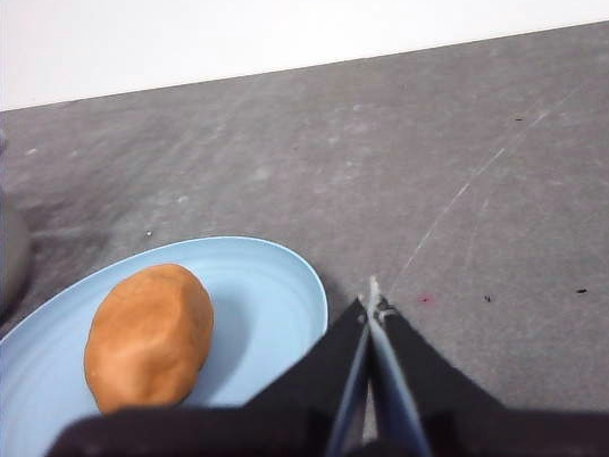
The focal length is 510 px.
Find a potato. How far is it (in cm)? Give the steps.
Position in the image: (148, 334)
Opposite edges: (85, 344), (211, 328)
Apparent size = √((211 − 85)² + (344 − 328)²) = 127 px
True size ≈ 6.3 cm
Depth = focal length × true size ÷ apparent size = 510 × 6.3 ÷ 127 = 25.3 cm
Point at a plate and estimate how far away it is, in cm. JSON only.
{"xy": [266, 314], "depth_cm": 32.0}
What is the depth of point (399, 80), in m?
0.656
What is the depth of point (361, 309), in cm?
11.7
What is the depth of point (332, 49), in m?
0.765
